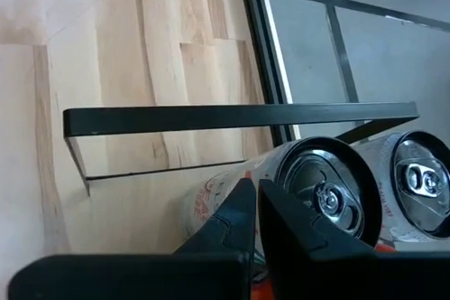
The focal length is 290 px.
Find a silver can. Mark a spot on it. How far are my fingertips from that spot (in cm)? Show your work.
Where the fingertips would meet: pixel (263, 194), depth ≈ 10.9 cm
Silver can: pixel (413, 164), depth ≈ 14.6 cm
Ahead = object depth - fingertip depth = 14.6 - 10.9 = 3.7 cm
Right of the fingertips ≈ 7.9 cm
Down from the fingertips ≈ -0.8 cm
Straight-line distance = √(ahead² + right² + down²) = √(3.7² + 7.9² + (-0.8)²) = 8.8 cm
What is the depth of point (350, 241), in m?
0.062
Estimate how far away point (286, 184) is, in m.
0.120
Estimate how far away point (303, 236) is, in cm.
6.4
